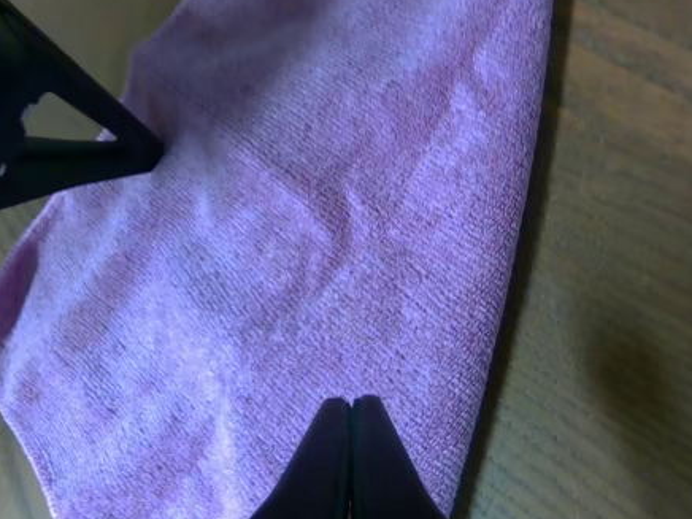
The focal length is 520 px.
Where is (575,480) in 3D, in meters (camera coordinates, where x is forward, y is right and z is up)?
(0.145, 0.064, -0.062)

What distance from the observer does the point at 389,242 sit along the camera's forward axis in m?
0.17

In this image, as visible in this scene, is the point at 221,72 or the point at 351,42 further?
the point at 221,72

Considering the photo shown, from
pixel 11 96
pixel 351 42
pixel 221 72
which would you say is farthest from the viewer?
pixel 221 72

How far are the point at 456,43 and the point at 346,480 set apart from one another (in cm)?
15.6

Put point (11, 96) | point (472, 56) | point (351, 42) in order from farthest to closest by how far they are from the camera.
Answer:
point (351, 42), point (472, 56), point (11, 96)

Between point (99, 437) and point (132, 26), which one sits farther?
point (132, 26)

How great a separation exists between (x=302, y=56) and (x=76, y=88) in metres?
0.08

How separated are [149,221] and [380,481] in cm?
18.5

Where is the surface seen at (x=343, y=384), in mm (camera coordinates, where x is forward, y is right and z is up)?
(173, -1, -42)

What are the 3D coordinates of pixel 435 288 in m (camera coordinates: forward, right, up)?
(0.166, 0.029, -0.009)

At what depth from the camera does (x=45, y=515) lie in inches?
8.71

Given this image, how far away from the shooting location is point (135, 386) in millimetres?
210

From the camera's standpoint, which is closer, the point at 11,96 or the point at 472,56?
the point at 11,96

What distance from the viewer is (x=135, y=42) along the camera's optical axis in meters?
0.26

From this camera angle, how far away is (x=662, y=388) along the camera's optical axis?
0.464 ft

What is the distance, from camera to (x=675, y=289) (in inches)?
5.69

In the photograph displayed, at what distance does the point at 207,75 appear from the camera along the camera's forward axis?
0.22 meters

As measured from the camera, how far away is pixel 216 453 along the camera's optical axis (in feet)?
0.63

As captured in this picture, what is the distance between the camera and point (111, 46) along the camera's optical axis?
0.861ft

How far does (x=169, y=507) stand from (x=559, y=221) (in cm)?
17.4

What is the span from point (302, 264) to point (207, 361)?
53 millimetres
